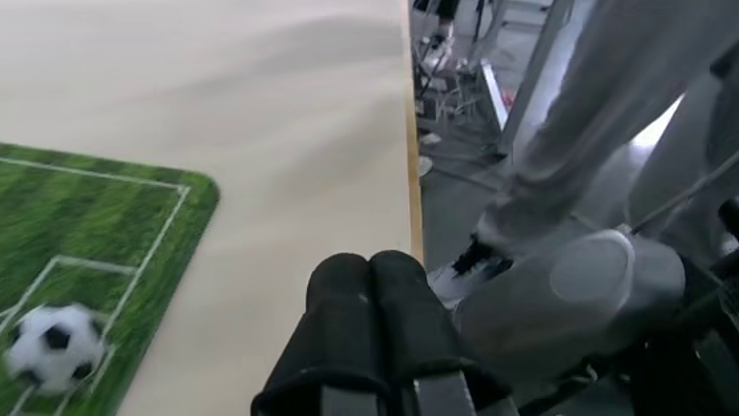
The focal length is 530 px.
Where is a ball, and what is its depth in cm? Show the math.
Location: (56, 350)
Endpoints: (51, 308), (58, 394)
Size in pixels = sqrt((58 - 51)^2 + (394 - 308)^2) = 86 px
Real size: about 2.2 cm
Depth = focal length * real size / size in pixels = 530 * 2.2 / 86 = 13.6 cm
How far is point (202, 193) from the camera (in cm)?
20.3
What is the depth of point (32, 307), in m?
0.155
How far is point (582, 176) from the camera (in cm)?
90.9
